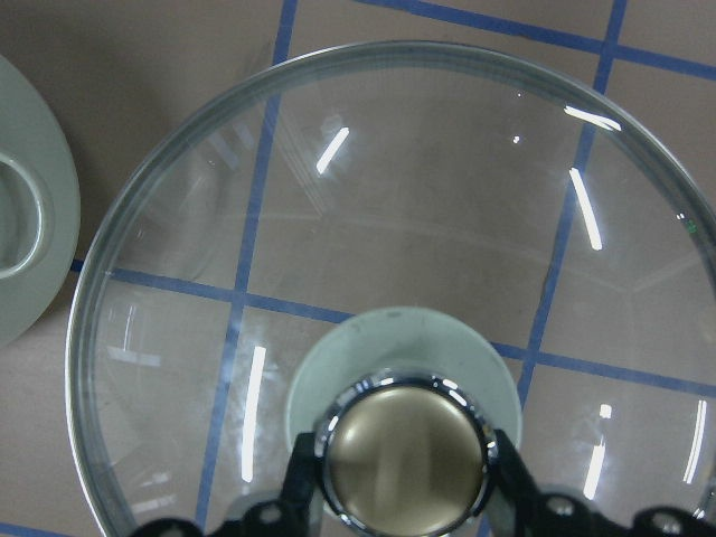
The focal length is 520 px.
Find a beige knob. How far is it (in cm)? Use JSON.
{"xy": [404, 455], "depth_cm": 13.8}
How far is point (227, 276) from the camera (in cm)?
39.4
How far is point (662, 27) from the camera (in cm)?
38.1
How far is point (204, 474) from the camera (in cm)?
38.1
